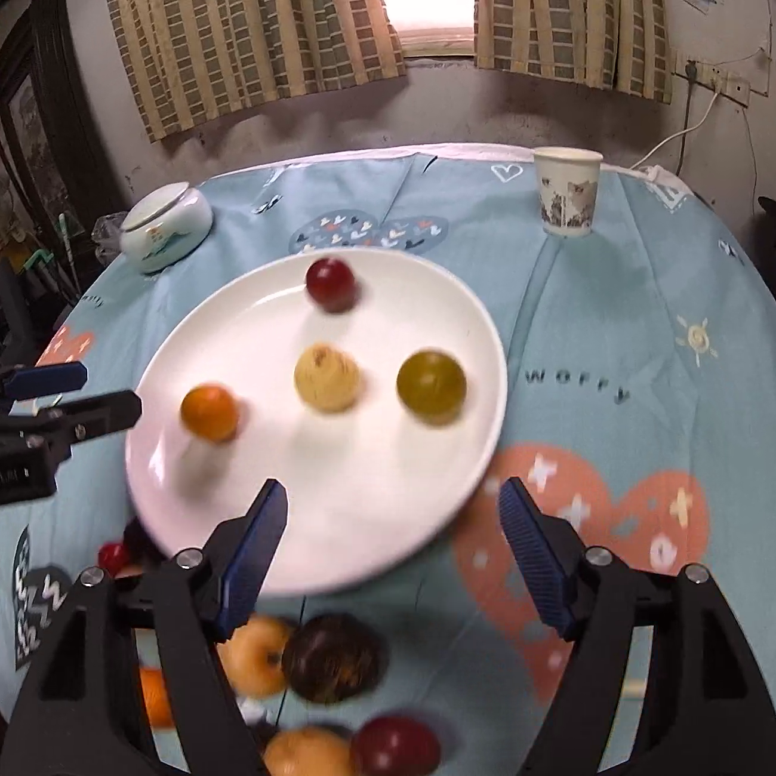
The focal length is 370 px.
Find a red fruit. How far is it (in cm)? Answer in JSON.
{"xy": [330, 284], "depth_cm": 25.2}
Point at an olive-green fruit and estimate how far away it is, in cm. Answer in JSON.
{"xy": [431, 387], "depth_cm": 18.6}
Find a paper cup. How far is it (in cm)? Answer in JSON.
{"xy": [567, 191], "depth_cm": 27.2}
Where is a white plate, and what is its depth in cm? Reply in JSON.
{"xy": [257, 323], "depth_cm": 28.1}
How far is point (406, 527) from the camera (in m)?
0.164
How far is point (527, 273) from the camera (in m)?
0.281
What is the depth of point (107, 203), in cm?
104.1
